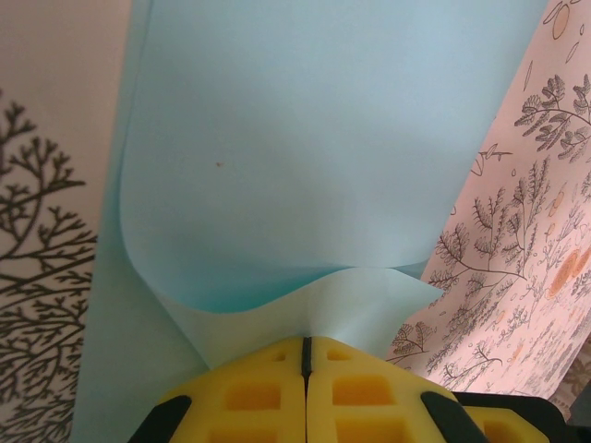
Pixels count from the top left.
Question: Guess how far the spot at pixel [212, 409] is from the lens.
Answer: It's 0.059 metres away.

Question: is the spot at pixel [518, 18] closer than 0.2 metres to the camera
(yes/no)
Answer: Yes.

